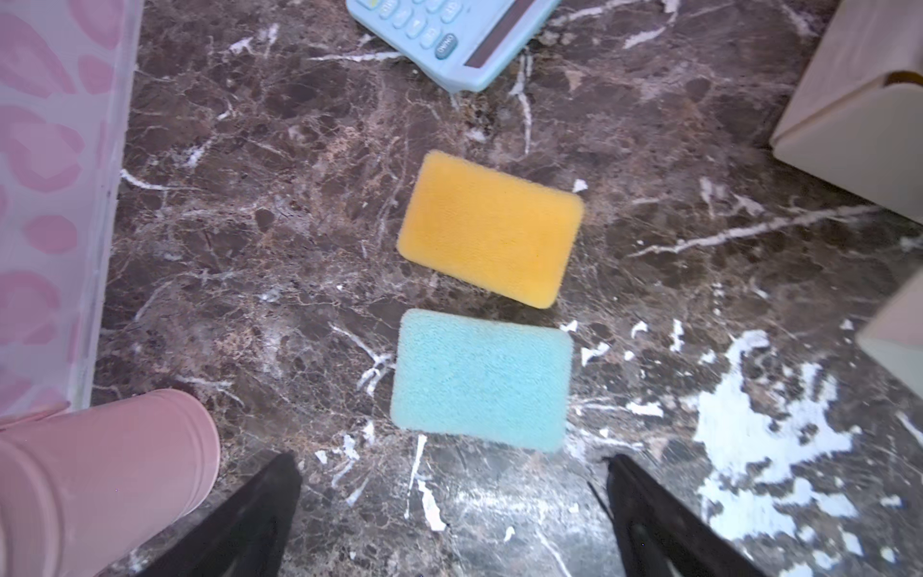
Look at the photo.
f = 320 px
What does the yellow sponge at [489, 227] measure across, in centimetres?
around 7 centimetres
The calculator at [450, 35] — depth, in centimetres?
around 22 centimetres
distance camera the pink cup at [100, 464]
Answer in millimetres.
around 173 millimetres
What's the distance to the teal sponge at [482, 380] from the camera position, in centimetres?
around 20 centimetres
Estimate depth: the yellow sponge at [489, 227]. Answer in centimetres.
around 21 centimetres
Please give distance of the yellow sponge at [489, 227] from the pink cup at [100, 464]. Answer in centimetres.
around 25 centimetres
